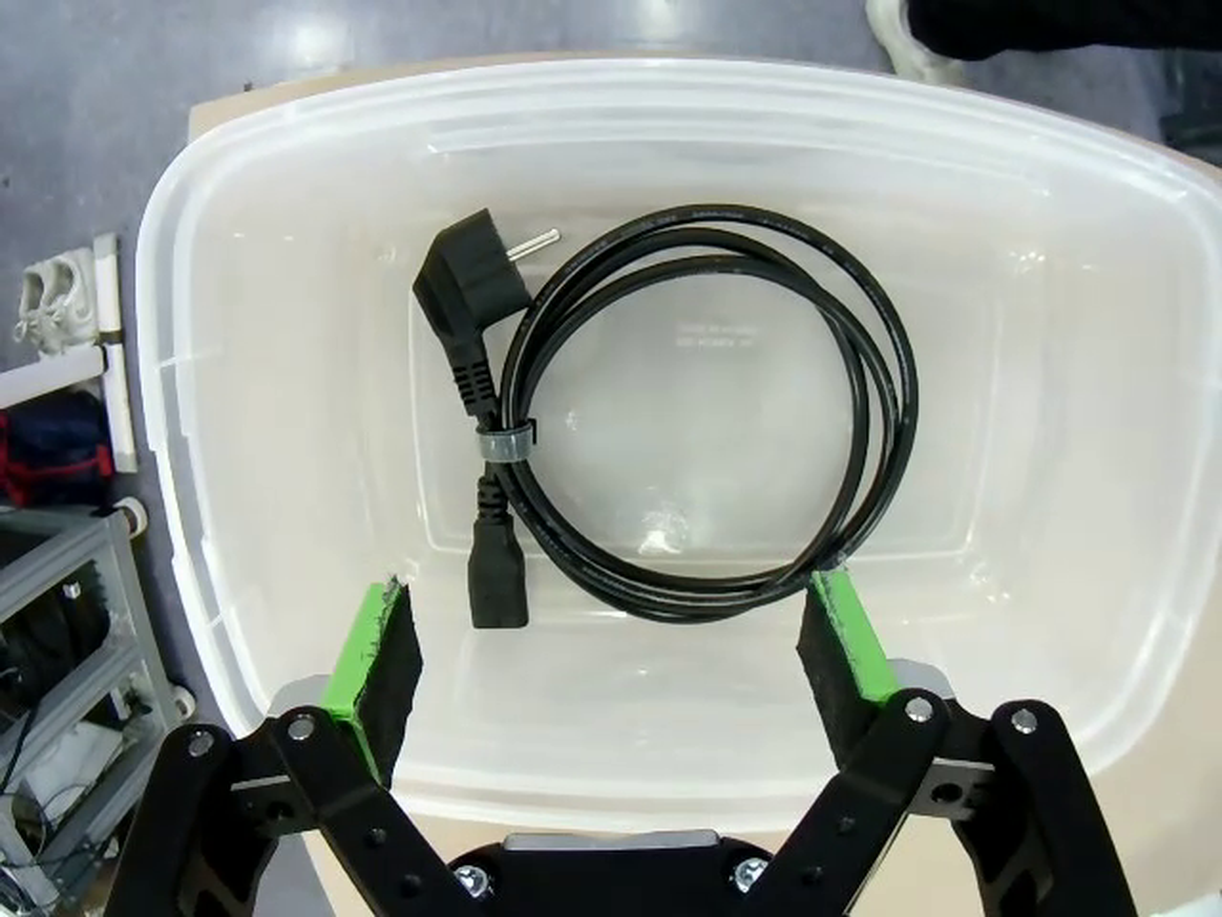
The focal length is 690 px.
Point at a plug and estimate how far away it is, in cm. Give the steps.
Position in the image: (468, 287)
Opposite edges: (412, 287), (502, 319)
Apparent size = sqrt((502 - 412)^2 + (319 - 287)^2) = 96 px
Real size: about 3.3 cm
Distance from the camera = focal length * real size / apparent size = 690 * 3.3 / 96 = 23.7 cm
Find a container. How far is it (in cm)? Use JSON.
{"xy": [1041, 247], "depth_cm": 22.7}
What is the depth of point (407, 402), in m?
0.27
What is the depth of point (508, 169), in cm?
21.4
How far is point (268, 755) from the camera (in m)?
0.09
